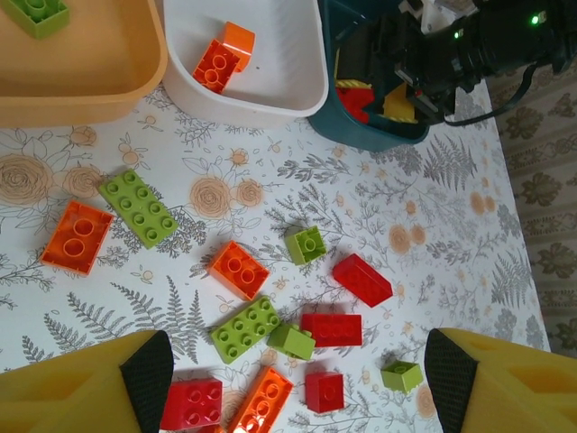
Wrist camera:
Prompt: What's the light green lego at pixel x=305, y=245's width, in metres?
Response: 0.04 m

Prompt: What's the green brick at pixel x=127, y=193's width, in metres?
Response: 0.03 m

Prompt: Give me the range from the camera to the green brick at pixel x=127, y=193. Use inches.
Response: 11 in

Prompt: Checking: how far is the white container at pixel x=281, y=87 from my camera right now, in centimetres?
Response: 41 cm

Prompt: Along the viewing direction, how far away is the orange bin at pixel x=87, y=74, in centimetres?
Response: 29 cm

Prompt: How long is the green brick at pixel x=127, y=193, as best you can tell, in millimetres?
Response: 63 mm

